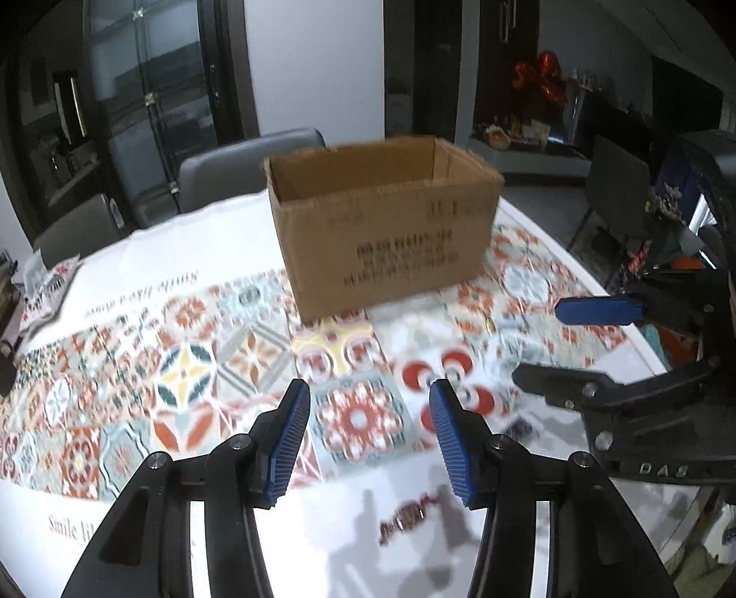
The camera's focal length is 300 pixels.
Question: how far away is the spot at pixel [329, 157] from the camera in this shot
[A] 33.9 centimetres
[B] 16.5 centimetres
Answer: A

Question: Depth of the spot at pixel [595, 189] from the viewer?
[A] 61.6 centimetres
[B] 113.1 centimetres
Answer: B

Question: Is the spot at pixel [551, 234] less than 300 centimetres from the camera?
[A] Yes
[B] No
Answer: A

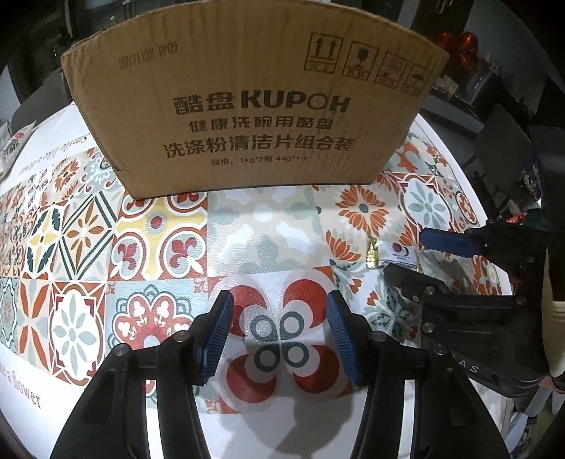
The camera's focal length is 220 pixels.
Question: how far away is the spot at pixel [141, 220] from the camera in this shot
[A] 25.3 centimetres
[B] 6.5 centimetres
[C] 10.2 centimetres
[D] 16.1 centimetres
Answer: D

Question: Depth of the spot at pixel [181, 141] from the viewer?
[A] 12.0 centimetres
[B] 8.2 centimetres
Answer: A

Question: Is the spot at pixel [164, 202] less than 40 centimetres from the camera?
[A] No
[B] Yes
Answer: B

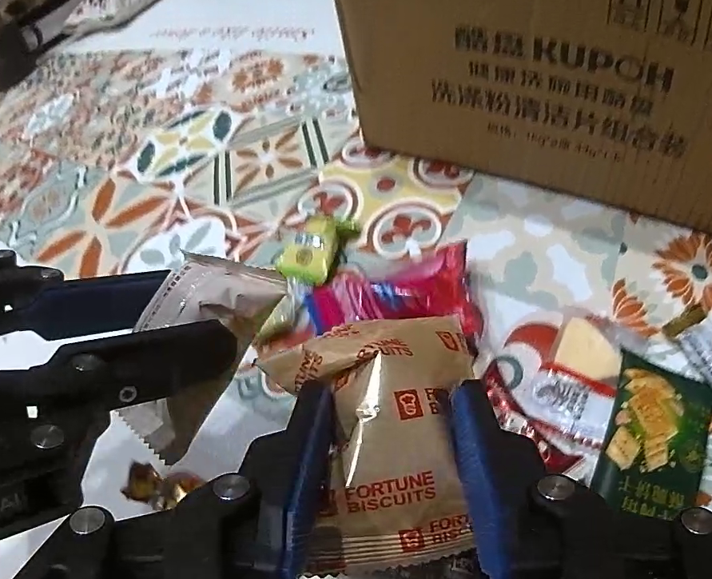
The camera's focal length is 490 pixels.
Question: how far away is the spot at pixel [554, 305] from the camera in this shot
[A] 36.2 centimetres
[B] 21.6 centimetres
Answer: B

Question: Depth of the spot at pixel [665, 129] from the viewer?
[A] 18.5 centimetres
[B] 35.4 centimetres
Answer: A

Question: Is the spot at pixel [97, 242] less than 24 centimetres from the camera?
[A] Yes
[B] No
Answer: B

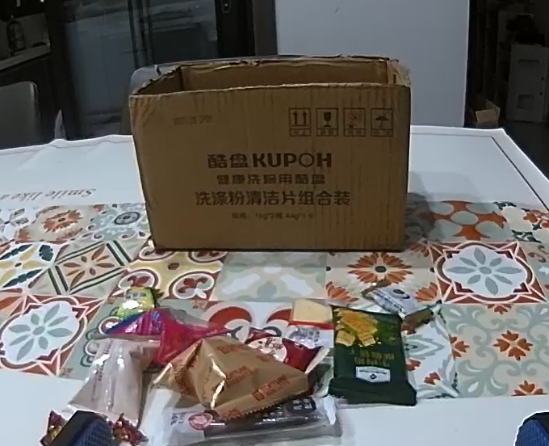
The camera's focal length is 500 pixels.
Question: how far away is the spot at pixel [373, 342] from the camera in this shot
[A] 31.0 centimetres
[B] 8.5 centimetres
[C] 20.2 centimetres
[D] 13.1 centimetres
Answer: A

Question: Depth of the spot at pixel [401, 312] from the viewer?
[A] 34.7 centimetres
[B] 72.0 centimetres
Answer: A

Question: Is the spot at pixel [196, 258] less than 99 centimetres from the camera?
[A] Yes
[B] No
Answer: A

